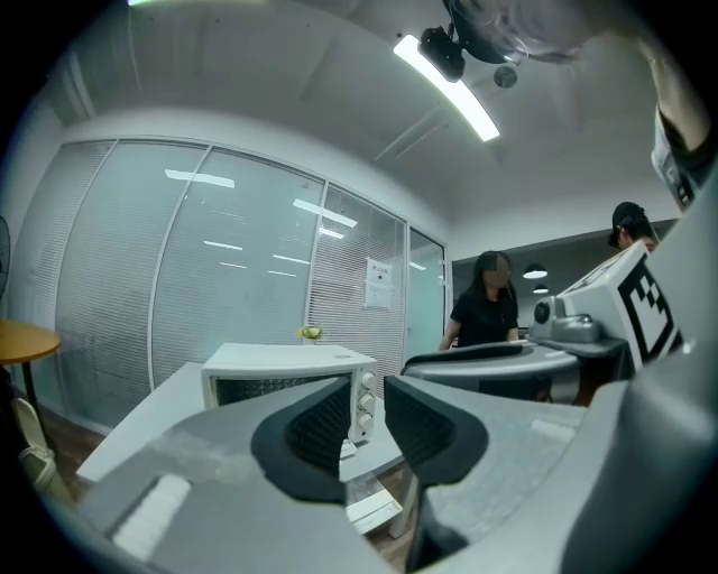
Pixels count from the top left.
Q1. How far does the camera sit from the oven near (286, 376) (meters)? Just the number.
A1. 0.32

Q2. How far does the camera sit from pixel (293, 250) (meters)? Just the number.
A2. 1.24

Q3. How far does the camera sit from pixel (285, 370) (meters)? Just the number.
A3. 0.32

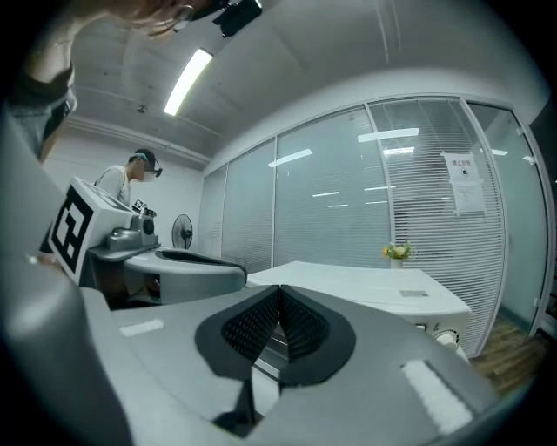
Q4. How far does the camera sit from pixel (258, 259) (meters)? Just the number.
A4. 1.53

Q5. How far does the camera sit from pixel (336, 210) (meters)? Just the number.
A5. 1.06

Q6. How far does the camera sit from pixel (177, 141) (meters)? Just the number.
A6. 2.29

